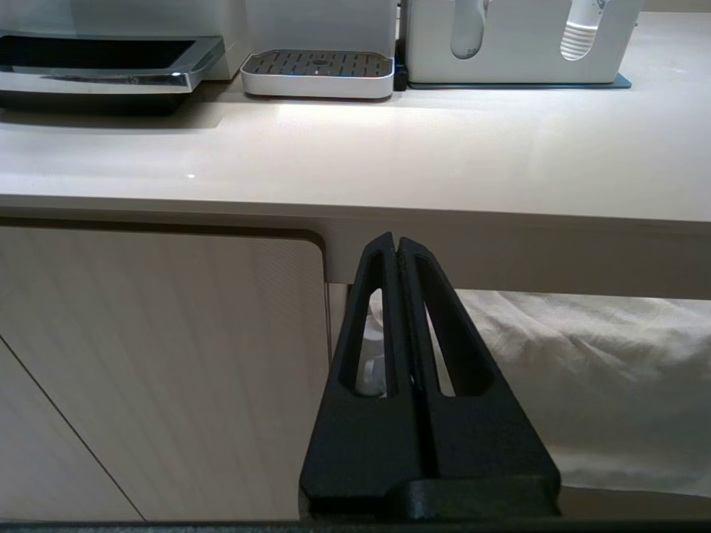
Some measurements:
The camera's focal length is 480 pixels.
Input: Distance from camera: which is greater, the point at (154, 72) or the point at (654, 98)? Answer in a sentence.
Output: Of the point at (154, 72) and the point at (654, 98), the one sitting further away is the point at (654, 98).
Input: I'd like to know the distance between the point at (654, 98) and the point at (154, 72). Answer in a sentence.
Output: The distance separating the point at (654, 98) and the point at (154, 72) is roughly 23.6 inches.
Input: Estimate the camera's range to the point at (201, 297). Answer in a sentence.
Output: In camera coordinates, the point at (201, 297) has a depth of 20.1 inches.
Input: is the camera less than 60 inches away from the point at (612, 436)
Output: Yes.
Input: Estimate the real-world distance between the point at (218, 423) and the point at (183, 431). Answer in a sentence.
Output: In the real scene, the point at (218, 423) and the point at (183, 431) are separated by 2.7 inches, point to point.
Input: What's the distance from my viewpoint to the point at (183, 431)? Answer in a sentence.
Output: From the lens, the point at (183, 431) is about 28.2 inches away.
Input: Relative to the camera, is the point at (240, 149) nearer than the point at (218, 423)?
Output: Yes.
